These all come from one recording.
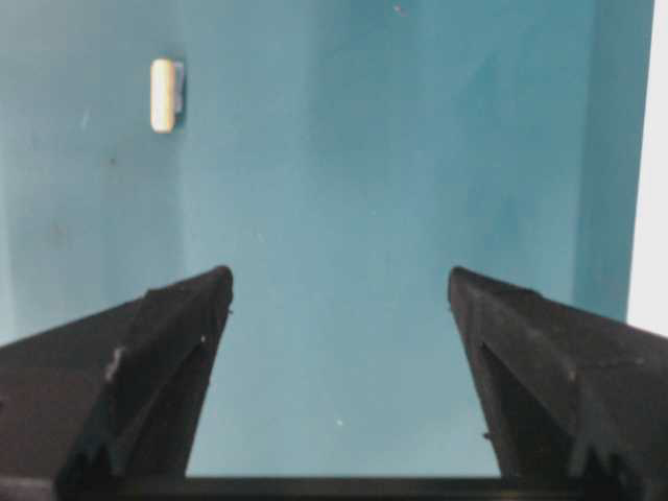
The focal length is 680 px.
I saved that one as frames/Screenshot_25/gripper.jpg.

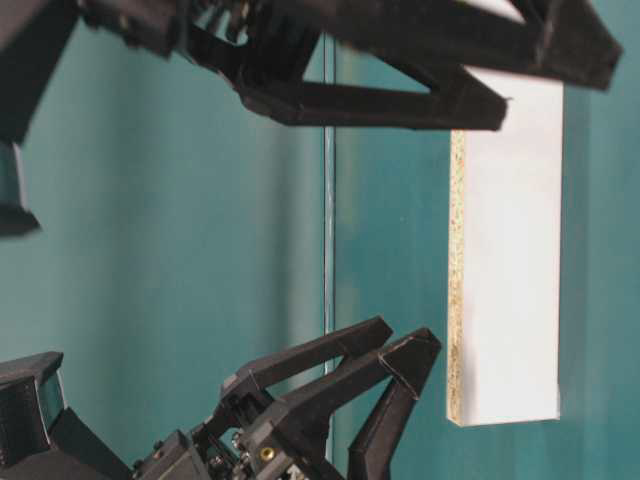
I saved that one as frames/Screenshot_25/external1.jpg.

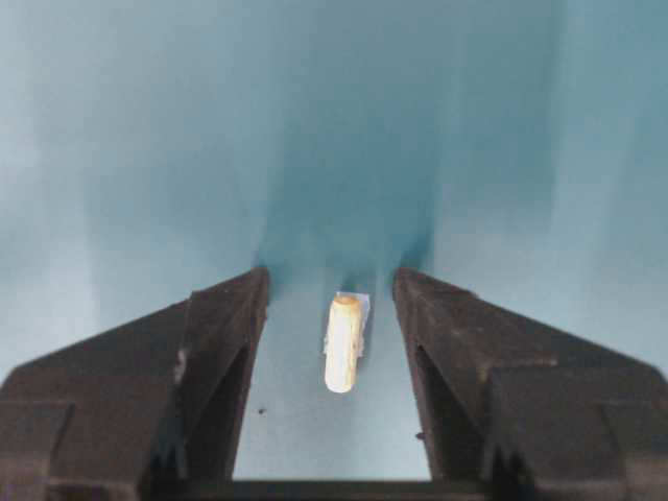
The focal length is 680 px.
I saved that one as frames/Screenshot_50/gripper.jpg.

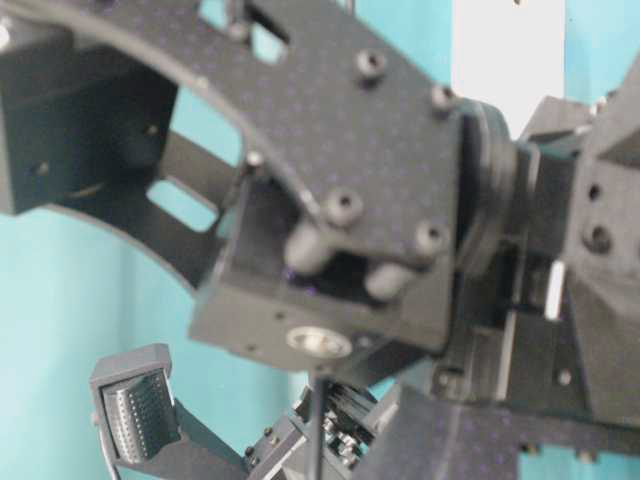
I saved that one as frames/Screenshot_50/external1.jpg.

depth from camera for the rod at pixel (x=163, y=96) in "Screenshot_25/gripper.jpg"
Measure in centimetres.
23.1 cm
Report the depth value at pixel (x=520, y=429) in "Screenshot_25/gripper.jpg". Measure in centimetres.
12.4 cm
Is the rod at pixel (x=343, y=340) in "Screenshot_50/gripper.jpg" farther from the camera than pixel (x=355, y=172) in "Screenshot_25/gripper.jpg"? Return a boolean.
False
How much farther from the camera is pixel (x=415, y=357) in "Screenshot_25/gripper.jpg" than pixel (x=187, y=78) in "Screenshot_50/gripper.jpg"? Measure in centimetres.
10.8 cm
